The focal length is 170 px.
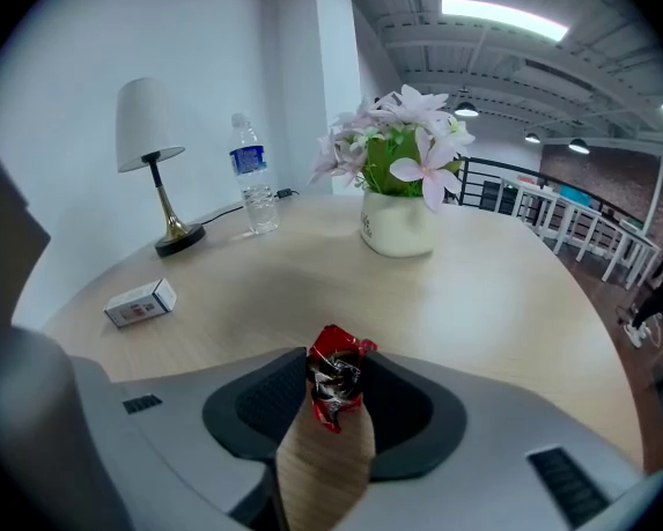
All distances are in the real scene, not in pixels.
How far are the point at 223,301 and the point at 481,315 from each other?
26.8 centimetres

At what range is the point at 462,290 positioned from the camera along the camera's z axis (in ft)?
0.52

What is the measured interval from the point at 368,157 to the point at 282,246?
18.2cm

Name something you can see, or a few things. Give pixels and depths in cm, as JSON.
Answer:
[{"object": "crumpled red wrapper", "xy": [336, 386], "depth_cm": 9.9}]

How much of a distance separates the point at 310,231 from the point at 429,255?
202mm

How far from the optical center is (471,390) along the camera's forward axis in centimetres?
4.8

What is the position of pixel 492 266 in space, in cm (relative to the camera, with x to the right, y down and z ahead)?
(21.6, 0.1, 18.2)

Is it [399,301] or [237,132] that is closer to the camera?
[399,301]

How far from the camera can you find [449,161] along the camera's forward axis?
0.420ft

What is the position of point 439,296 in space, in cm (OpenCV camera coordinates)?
(10.8, 3.2, 15.6)

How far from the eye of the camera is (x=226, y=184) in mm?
630

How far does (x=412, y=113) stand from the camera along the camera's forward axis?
128 millimetres

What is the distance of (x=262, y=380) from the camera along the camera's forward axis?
0.07 metres

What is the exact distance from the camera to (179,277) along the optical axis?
0.23 meters

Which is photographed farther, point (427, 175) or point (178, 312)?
point (178, 312)

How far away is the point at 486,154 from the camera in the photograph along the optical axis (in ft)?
11.91

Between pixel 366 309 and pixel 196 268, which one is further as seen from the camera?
pixel 196 268

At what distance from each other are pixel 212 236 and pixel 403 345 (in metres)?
0.43
